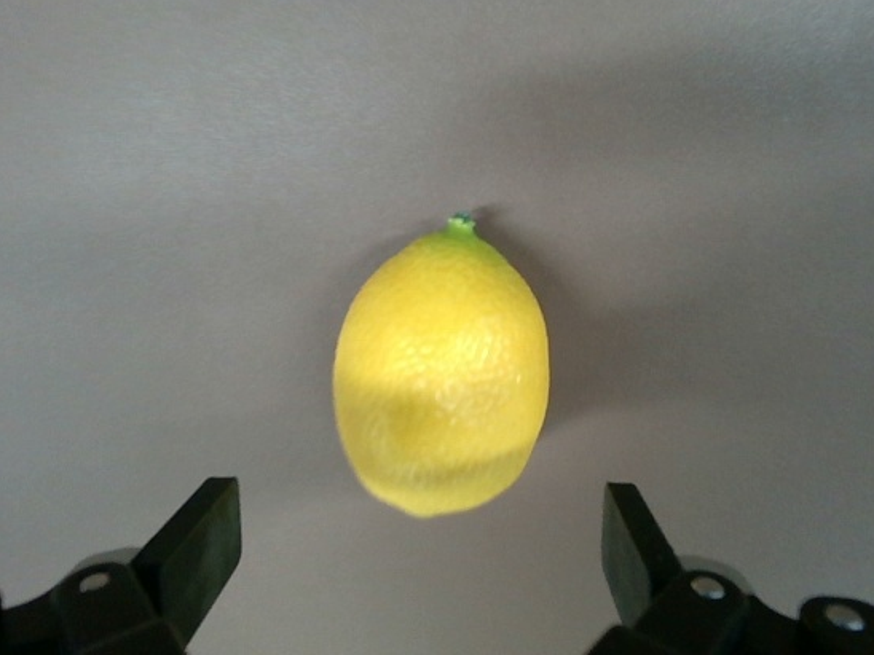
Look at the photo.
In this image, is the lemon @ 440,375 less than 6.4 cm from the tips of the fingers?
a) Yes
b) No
a
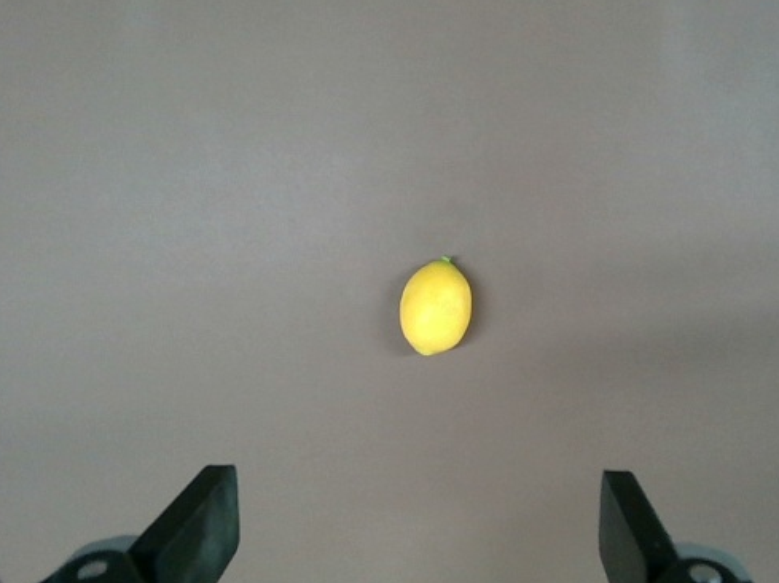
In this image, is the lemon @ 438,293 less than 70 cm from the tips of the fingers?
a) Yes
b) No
a
